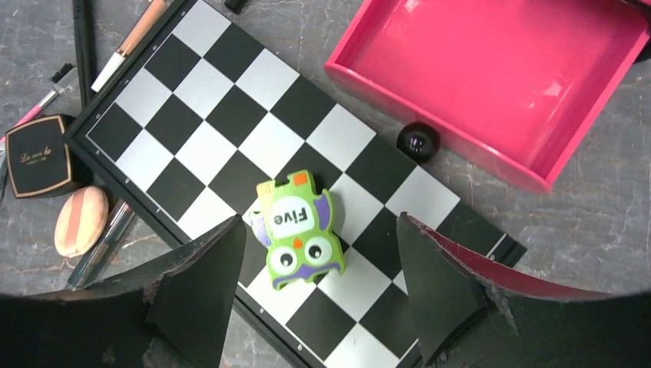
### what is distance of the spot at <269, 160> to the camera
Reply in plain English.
I'd say 237 millimeters.

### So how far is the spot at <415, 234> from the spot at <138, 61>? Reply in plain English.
That's roughly 257 millimeters.

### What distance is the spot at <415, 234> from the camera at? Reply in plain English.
119 millimeters.

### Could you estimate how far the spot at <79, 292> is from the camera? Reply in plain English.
About 66 millimeters from the camera.

